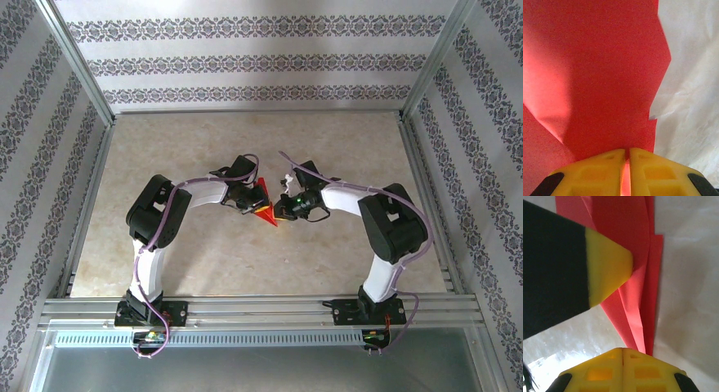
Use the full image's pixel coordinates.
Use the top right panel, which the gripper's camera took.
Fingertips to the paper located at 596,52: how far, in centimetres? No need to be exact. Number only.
6

